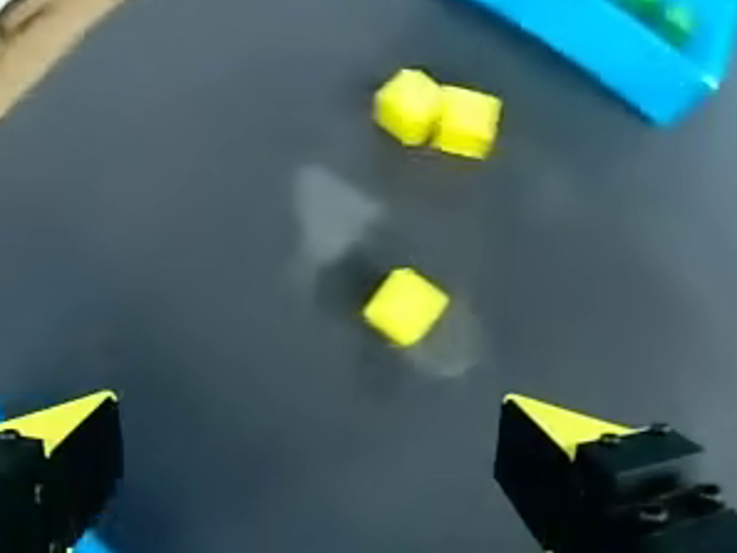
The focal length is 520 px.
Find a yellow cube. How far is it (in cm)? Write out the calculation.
Position in the image: (408, 306)
Opposite edges: (384, 335), (426, 280)
Span in pixels = √((426 − 384)² + (335 − 280)²) = 69 px
True span ≈ 3.7 cm
Distance = focal length × true span / span in pixels = 520 × 3.7 / 69 = 27.9 cm
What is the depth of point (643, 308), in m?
0.285
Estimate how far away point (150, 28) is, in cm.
37.8
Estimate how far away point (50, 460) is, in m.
0.080
